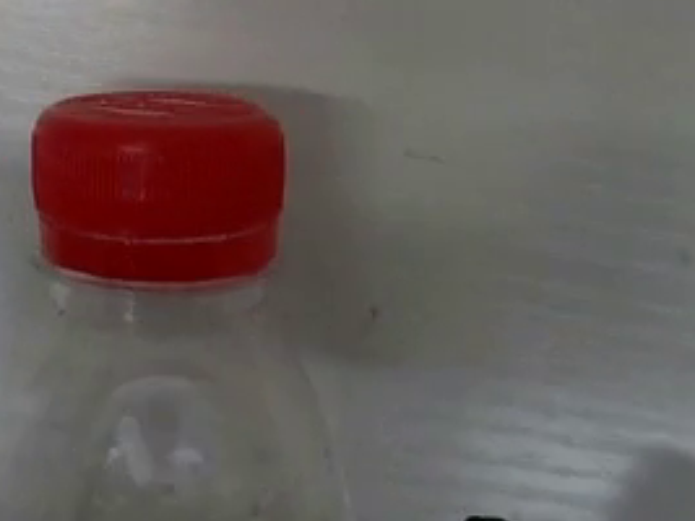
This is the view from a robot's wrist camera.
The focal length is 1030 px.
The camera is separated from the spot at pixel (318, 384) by 17.5 cm.
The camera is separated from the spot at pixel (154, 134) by 12.4 cm.
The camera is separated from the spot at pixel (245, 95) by 16.1 cm.
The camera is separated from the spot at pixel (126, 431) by 16.0 cm.
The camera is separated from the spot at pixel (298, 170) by 16.5 cm.
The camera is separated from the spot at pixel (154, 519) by 15.7 cm.
